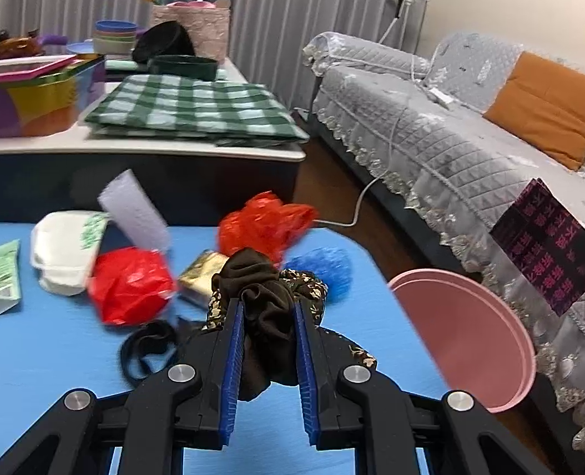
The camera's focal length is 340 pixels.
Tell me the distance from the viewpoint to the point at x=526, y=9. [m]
1.13 m.
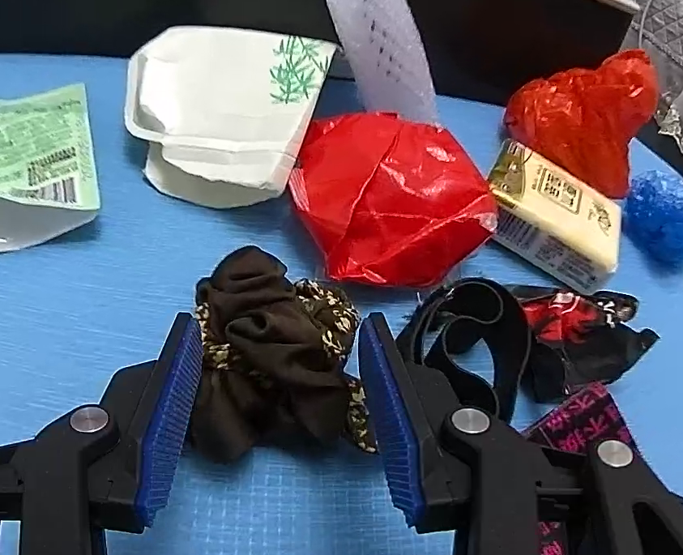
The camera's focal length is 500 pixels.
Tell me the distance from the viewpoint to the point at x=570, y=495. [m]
0.07 m.
